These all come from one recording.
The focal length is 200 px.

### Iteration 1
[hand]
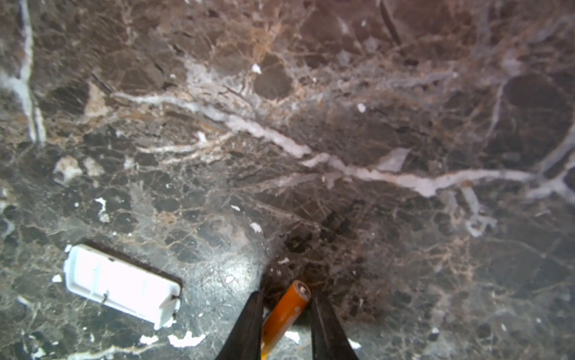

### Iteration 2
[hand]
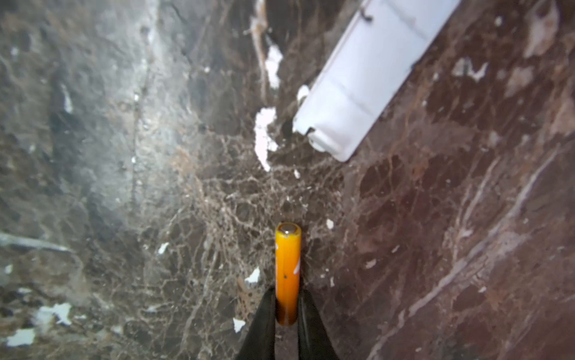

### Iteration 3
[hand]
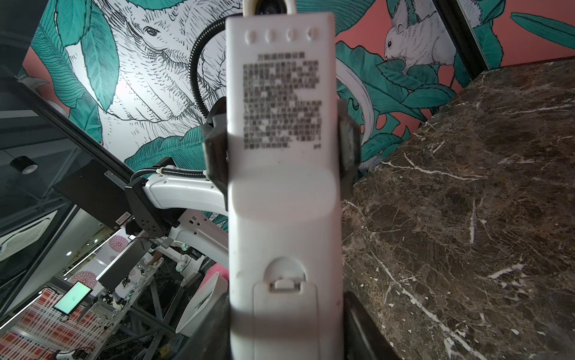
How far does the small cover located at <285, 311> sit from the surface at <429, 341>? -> It comes to 0.317 m.
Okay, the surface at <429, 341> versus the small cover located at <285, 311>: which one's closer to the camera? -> Should be the small cover located at <285, 311>.
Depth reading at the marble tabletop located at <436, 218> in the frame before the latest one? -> Roughly 0.090 m.
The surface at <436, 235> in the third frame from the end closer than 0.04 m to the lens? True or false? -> False.
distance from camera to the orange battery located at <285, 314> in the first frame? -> Approximately 0.092 m.
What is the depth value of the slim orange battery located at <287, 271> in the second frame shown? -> Somewhere near 0.082 m.
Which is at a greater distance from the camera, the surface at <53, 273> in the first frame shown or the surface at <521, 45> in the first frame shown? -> The surface at <53, 273> in the first frame shown, by depth.
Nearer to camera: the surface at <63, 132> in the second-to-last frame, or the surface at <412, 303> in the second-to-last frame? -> The surface at <63, 132> in the second-to-last frame is closer to the camera.
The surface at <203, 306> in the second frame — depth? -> Approximately 0.095 m.
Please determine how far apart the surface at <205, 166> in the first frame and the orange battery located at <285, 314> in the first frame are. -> Roughly 0.073 m in a straight line.
